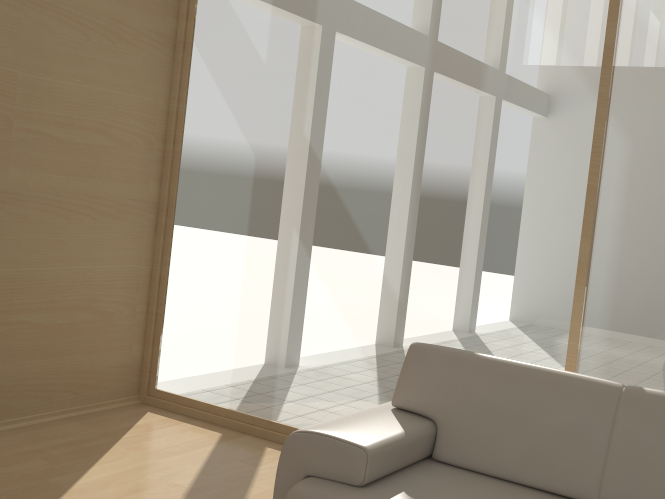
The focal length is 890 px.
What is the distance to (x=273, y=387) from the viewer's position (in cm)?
504

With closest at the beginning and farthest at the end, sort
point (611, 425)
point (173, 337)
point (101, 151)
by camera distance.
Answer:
point (611, 425), point (101, 151), point (173, 337)

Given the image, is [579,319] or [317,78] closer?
[579,319]

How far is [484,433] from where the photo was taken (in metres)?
3.35

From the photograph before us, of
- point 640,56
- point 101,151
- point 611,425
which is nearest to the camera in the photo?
point 611,425

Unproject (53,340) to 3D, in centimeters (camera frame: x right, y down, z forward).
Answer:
(-152, 50, 493)

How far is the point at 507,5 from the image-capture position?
4.30 metres

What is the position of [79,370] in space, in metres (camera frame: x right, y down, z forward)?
(-1.44, 0.69, 5.11)

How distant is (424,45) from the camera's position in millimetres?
4539

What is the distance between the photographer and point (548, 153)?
4187 millimetres

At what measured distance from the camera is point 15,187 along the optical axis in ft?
15.0

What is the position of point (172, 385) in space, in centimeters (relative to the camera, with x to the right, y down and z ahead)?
(-97, 82, 544)

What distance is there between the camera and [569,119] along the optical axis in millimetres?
4132

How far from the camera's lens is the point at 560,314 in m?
4.15

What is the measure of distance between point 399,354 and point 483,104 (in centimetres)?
135

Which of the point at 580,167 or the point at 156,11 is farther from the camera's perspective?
the point at 156,11

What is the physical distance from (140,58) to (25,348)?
1761 mm

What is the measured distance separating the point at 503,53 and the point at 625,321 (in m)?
1.42

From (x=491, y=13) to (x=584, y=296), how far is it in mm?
1464

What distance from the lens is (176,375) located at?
5.43 m

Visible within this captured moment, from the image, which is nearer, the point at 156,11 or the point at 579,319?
the point at 579,319

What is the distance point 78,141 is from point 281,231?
1211 mm

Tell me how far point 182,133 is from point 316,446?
2.80 metres
